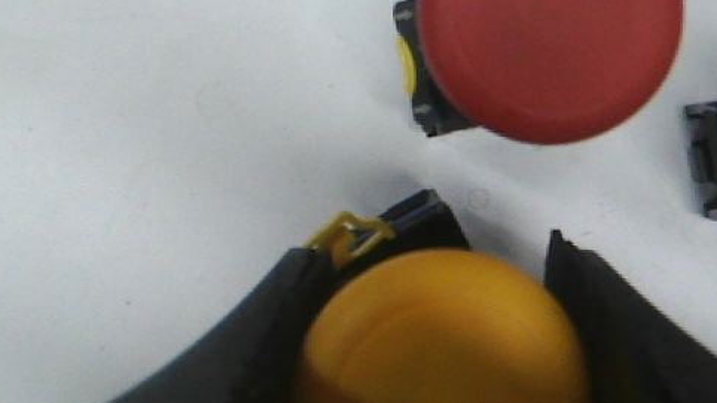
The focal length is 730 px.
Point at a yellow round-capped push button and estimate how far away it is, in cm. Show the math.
Pixel: (442, 385)
Edges: (296, 385), (588, 385)
Apparent size = 588 - 296 = 292 px
Real size: about 3.9 cm
Distance from the camera = focal length * real size / apparent size = 730 * 3.9 / 292 = 9.8 cm
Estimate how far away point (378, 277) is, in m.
0.10
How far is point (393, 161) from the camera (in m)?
0.18
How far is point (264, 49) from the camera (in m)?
0.17
